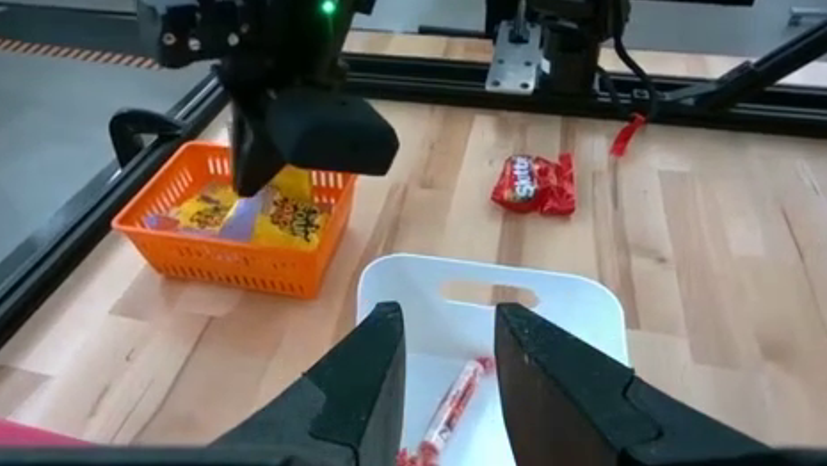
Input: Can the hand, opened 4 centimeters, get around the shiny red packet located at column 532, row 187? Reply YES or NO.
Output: NO.
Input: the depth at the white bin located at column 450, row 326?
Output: 34.6 centimeters.
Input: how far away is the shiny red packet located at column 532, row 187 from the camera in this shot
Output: 47.4 centimeters.
